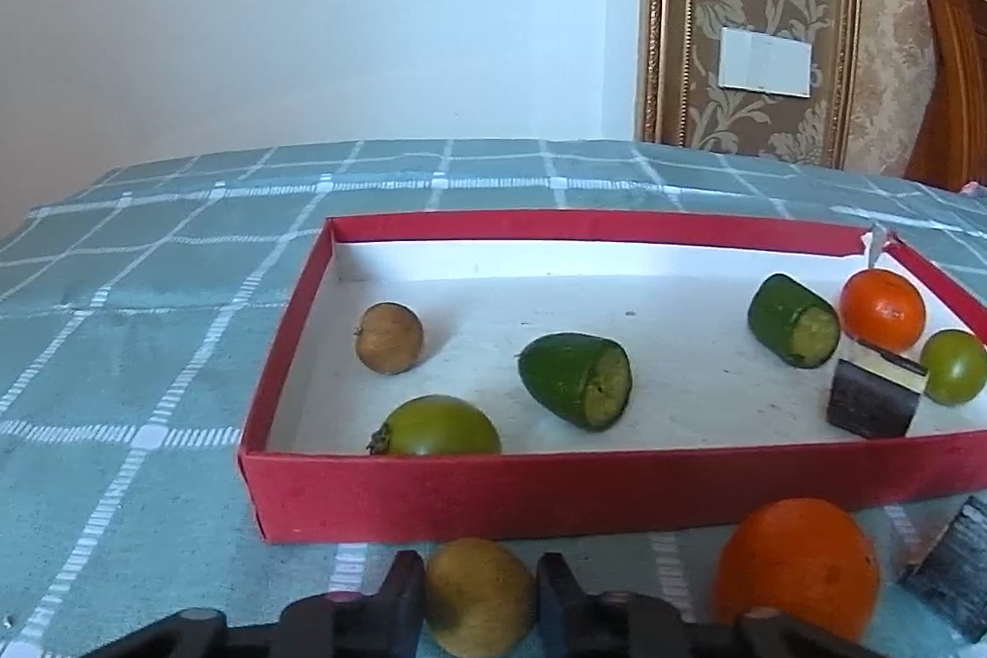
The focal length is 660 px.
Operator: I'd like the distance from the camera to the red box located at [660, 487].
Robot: 16.9 centimetres
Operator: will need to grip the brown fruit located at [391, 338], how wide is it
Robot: 2.6 centimetres
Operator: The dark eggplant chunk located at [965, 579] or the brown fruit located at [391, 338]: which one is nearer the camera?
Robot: the dark eggplant chunk
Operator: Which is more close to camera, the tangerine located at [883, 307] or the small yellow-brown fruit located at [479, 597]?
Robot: the small yellow-brown fruit
